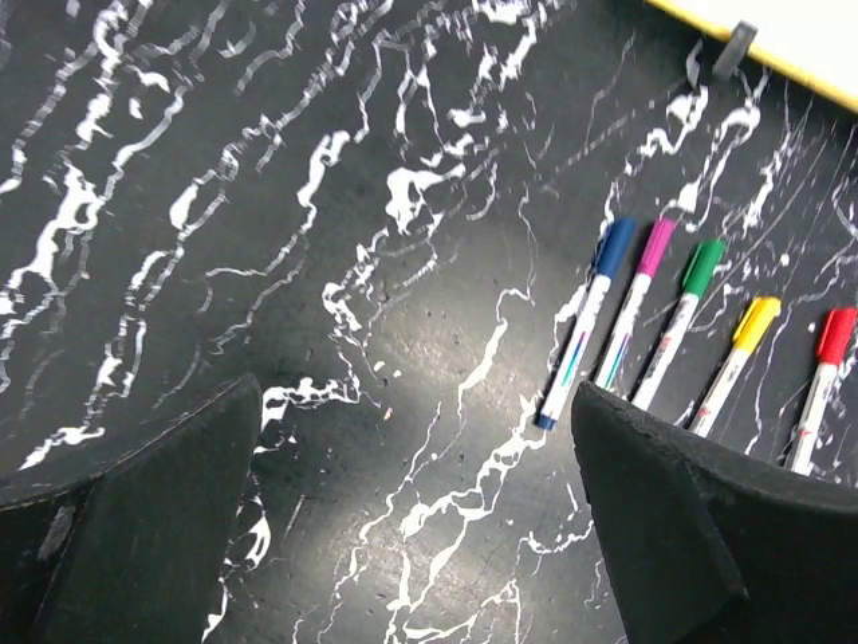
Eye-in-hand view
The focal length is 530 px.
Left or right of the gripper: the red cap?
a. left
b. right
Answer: b. right
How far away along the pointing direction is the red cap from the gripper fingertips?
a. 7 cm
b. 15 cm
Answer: b. 15 cm
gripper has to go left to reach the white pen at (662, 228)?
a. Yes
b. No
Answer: b. No
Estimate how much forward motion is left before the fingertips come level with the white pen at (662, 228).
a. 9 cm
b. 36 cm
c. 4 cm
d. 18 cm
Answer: d. 18 cm
